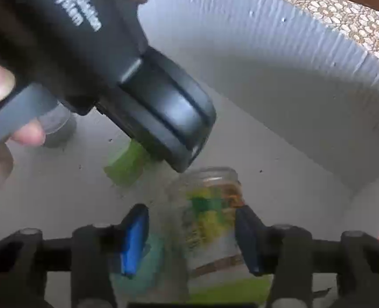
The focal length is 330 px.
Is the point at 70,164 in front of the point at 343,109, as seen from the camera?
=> no
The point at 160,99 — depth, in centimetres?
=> 9.3 centimetres
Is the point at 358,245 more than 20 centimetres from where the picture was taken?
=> no
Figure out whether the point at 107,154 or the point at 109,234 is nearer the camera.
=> the point at 109,234
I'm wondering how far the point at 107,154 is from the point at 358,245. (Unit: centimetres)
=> 17.9 centimetres
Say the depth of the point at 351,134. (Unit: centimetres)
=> 19.7 centimetres
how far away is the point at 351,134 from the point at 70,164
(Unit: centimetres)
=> 19.1 centimetres
